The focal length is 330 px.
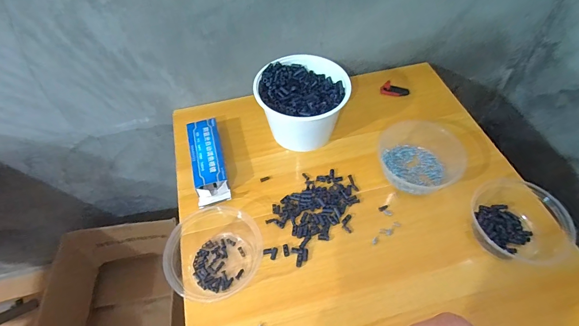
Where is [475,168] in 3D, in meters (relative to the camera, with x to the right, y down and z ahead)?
(0.335, 0.009, 0.602)

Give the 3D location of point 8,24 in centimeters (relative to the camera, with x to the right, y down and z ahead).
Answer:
(-43.0, -21.2, 51.1)

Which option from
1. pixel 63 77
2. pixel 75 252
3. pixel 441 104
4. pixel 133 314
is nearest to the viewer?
pixel 63 77

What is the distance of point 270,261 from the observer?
513 mm

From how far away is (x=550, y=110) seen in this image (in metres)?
0.825

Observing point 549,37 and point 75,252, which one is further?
point 75,252

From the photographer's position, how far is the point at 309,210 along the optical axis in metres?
0.560

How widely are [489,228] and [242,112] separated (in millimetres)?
489

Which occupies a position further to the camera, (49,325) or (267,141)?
(49,325)

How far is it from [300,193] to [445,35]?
49.3 cm

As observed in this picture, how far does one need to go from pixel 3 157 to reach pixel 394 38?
2.835 feet

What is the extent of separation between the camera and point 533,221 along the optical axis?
0.521 metres

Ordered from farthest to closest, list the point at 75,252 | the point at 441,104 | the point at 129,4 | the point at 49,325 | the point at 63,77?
the point at 75,252 > the point at 49,325 > the point at 441,104 > the point at 63,77 > the point at 129,4

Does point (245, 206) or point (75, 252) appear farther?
point (75, 252)

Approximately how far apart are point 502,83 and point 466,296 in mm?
679

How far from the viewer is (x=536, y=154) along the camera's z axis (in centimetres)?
89.6

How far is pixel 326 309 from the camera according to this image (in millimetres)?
470

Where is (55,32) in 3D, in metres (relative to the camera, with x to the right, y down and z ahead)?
(-0.377, -0.211, 0.540)

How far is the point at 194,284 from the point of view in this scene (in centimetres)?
48.9

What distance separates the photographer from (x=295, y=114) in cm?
56.3

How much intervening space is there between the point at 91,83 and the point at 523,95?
3.353 ft

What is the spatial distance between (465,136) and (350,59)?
0.281m

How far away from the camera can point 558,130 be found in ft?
2.665
